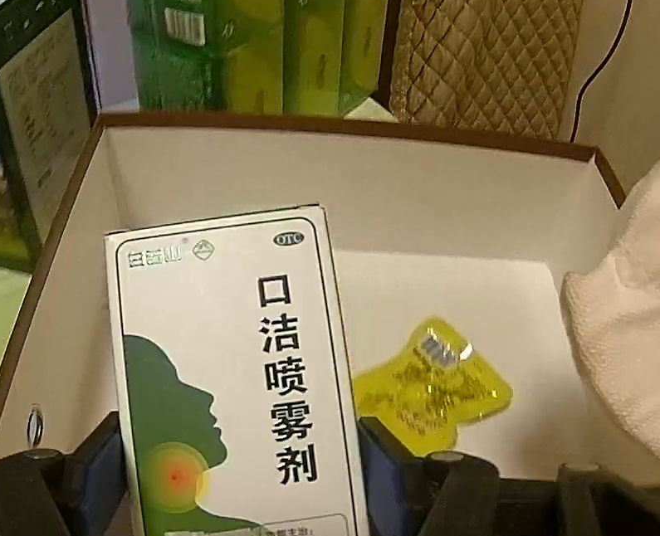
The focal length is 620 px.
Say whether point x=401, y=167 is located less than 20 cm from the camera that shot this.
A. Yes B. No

B. No

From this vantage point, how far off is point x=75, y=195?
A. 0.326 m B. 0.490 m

A. 0.326 m

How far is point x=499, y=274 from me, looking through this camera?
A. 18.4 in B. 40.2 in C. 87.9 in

A. 18.4 in

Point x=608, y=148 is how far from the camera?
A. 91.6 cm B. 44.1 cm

A. 91.6 cm

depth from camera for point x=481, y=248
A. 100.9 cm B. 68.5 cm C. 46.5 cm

C. 46.5 cm

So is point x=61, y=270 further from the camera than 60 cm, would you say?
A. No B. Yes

A. No

